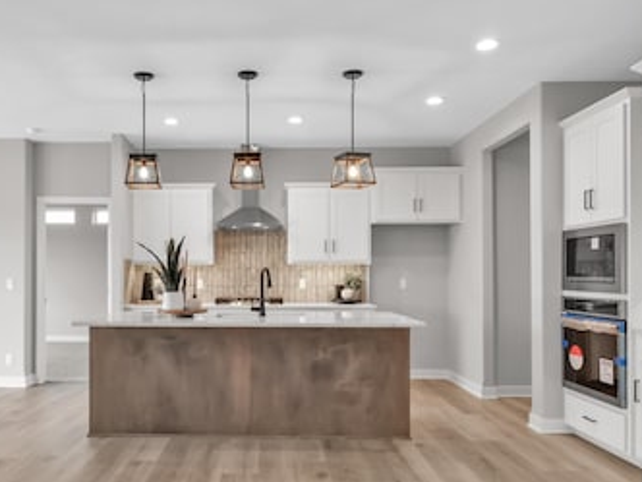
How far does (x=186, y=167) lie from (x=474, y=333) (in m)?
3.70

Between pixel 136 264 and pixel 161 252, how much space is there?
32 centimetres

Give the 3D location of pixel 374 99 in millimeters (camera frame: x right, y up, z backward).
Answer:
(434, 1220, -5971)

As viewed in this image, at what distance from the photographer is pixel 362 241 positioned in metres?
7.78

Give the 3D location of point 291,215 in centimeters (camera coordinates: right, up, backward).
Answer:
(-37, 29, -772)

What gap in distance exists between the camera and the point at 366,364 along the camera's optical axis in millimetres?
5252

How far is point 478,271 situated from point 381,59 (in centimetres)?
293

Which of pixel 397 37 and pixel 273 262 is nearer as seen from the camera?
pixel 397 37

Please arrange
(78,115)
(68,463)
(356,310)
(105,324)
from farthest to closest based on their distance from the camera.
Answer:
(356,310) → (78,115) → (105,324) → (68,463)

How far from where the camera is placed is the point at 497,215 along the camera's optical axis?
283 inches

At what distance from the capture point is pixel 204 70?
4.87 meters

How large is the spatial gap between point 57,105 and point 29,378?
3102 mm

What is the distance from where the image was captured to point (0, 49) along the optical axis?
4.27 metres

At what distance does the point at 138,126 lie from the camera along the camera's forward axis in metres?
6.73

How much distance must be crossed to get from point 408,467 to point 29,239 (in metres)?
4.86

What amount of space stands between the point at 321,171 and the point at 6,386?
170 inches

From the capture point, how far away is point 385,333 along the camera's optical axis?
527 cm

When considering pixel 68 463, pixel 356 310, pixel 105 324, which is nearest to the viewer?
pixel 68 463

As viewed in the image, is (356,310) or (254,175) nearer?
(254,175)

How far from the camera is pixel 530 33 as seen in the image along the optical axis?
14.7 ft

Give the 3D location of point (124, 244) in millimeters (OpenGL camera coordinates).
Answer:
(-2173, -42, -7153)

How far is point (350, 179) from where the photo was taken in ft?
16.6

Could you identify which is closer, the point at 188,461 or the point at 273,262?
the point at 188,461
